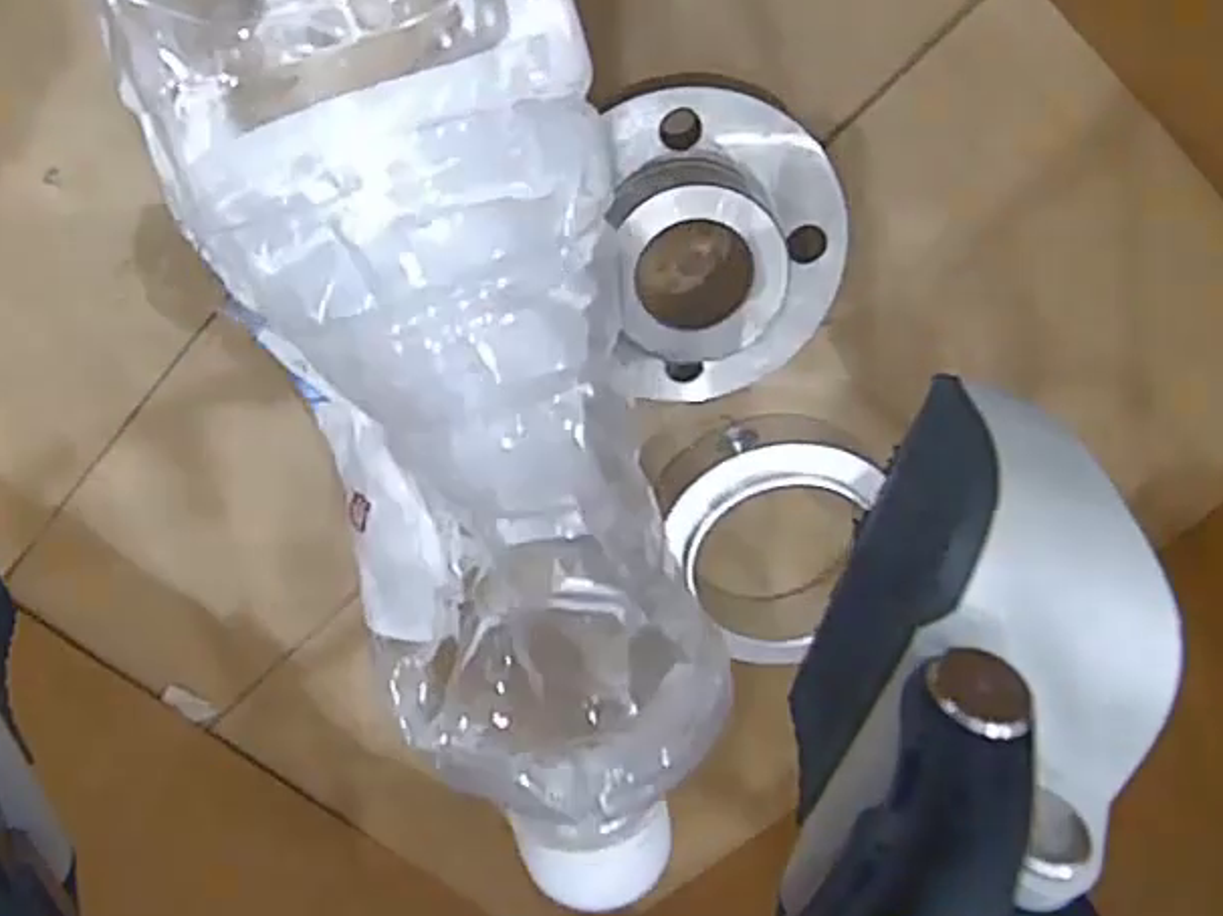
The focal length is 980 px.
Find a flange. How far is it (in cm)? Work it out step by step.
Position in the image: (725, 196)
Endpoints: (723, 87), (735, 389)
Size in pixels = √((735 - 723)² + (389 - 87)²) = 302 px
Actual size ≈ 5.4 cm
Distance from the camera = focal length · actual size / size in pixels = 980 · 5.4 / 302 = 17.5 cm
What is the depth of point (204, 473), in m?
0.20
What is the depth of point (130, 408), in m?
0.20
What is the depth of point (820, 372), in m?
0.18
